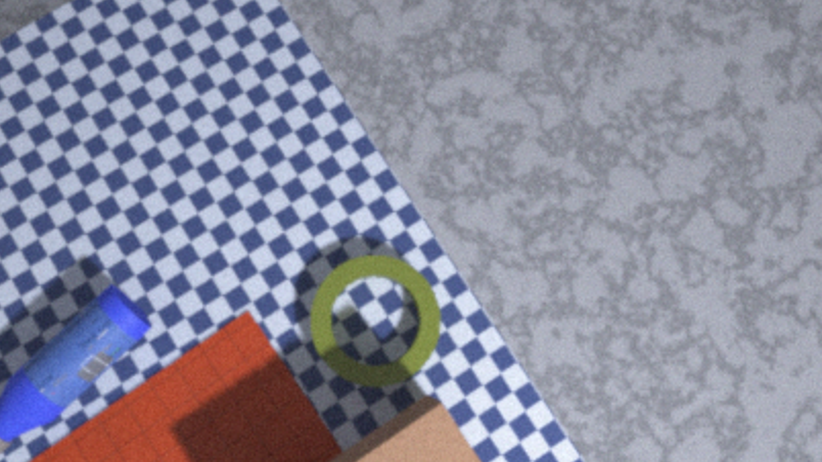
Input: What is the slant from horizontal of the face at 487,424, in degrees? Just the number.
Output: 0
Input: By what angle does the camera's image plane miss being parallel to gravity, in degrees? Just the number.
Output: 80
